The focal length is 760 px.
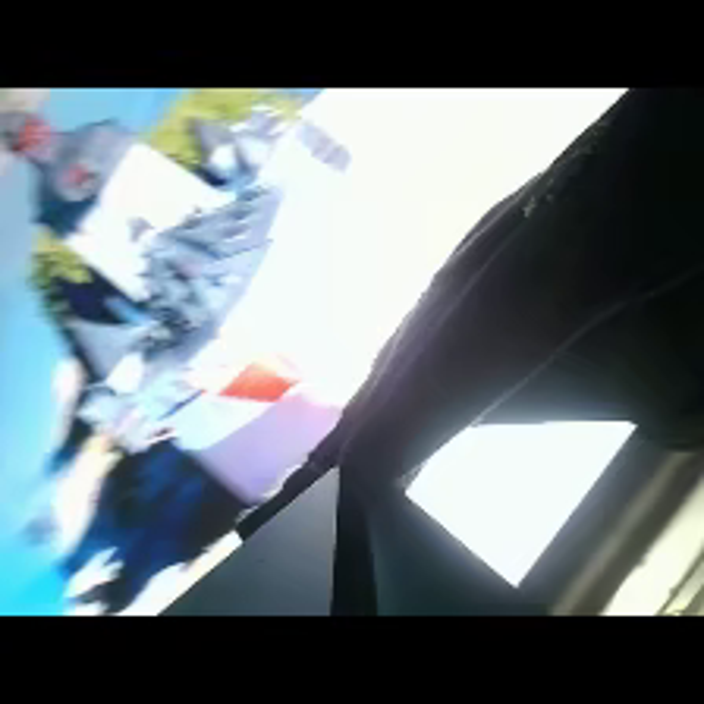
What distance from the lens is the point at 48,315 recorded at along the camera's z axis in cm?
65.2

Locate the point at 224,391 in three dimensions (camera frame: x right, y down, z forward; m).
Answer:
(-0.082, 0.022, 0.601)

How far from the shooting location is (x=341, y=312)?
1.906 feet

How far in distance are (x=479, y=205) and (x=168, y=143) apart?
10.62 inches

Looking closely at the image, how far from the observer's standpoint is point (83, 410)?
634 millimetres

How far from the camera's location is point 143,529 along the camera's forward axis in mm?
607

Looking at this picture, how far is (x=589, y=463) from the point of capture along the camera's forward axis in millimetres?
522

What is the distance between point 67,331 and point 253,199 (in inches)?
7.70

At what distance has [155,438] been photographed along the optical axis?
2.013 feet

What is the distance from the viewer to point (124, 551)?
23.99 inches

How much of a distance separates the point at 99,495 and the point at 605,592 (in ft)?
1.293

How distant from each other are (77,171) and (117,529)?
0.311 m

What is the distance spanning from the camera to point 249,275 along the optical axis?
1.988 feet

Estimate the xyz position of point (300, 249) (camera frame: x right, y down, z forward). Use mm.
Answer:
(-22, -90, 597)

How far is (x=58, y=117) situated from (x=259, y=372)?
0.996 ft

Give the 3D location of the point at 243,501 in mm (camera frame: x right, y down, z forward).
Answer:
(-66, 107, 587)

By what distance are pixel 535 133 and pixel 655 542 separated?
0.301 meters

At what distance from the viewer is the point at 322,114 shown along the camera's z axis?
0.607 meters
